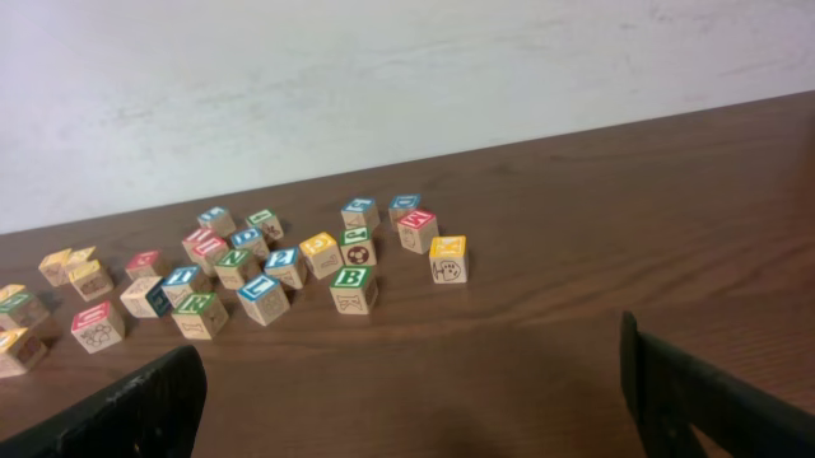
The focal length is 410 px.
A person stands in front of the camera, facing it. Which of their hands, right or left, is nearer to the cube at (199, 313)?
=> right
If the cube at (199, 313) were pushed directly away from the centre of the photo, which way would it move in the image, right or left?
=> left
